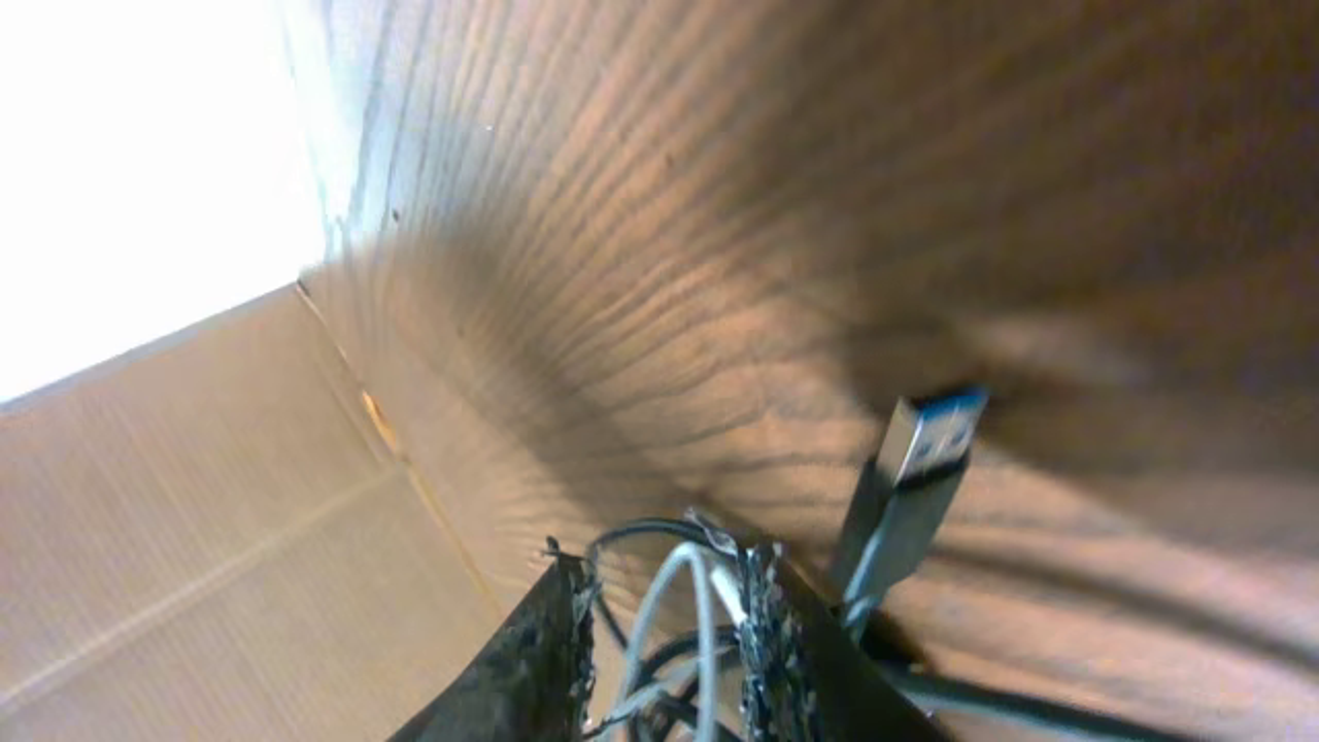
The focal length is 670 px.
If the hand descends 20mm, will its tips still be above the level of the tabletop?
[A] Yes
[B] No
A
